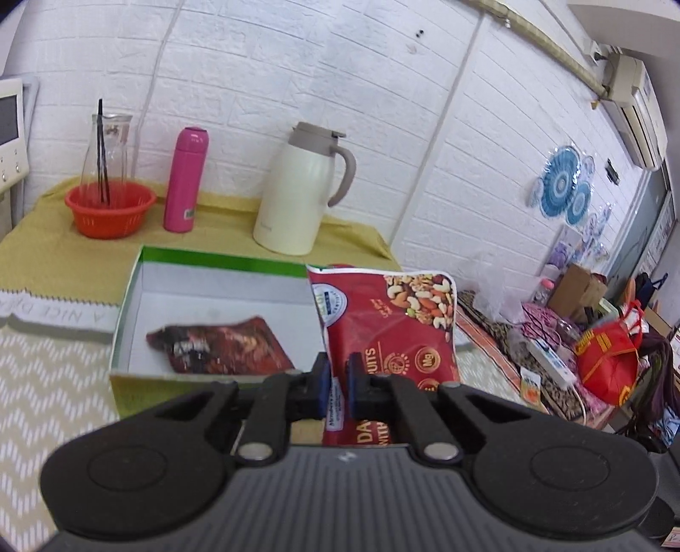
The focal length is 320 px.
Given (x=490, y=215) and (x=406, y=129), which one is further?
(x=490, y=215)

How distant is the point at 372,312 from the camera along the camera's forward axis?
0.600 feet

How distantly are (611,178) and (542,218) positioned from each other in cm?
69.1

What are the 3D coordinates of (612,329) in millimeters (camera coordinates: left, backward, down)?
(-915, -814, 165)

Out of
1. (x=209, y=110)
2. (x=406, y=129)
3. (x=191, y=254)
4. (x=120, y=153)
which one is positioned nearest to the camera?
(x=191, y=254)

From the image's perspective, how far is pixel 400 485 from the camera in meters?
0.05

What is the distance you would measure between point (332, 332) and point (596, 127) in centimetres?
155.3

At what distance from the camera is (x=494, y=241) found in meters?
1.06

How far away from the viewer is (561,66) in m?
0.74

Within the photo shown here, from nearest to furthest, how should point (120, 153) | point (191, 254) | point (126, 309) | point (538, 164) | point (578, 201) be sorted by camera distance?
point (126, 309), point (191, 254), point (120, 153), point (538, 164), point (578, 201)

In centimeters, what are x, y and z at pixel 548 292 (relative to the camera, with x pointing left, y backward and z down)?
(-97.3, -134.0, 5.2)

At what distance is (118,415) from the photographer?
0.690 ft

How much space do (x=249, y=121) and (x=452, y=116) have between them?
52.1 cm

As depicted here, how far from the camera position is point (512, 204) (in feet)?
3.27

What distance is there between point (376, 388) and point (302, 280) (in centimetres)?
37.3

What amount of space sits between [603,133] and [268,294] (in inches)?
62.60

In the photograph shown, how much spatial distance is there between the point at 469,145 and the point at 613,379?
865 millimetres

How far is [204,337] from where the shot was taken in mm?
325

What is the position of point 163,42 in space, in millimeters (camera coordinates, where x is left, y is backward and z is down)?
(371, -405, -475)

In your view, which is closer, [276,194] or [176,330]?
[176,330]

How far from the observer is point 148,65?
420 mm

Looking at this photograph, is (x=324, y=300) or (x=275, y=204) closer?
(x=324, y=300)

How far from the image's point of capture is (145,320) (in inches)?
12.73
